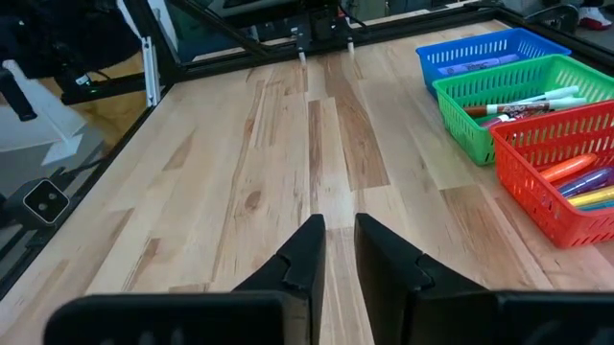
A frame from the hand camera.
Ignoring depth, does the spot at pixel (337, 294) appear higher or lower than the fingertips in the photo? lower
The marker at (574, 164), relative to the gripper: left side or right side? right
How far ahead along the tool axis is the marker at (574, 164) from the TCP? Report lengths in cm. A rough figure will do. about 18cm
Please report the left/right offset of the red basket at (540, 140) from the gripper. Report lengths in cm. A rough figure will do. right 20cm
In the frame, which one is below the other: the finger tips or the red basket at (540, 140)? the finger tips
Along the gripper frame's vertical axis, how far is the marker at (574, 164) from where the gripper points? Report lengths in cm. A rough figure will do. down 4cm
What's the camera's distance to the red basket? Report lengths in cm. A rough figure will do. about 29cm
